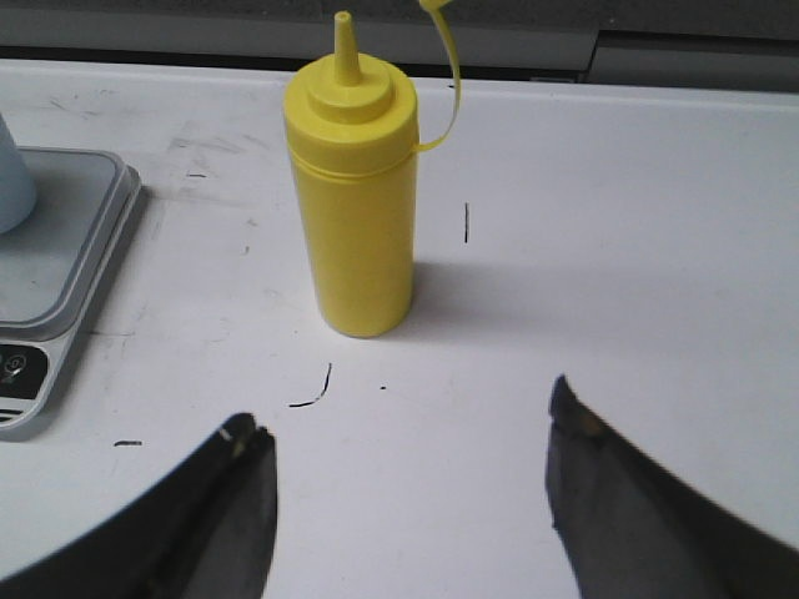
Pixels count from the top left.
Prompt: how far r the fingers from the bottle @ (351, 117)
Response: Approx. 17.8 cm.

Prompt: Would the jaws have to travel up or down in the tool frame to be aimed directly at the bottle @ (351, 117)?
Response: Up.

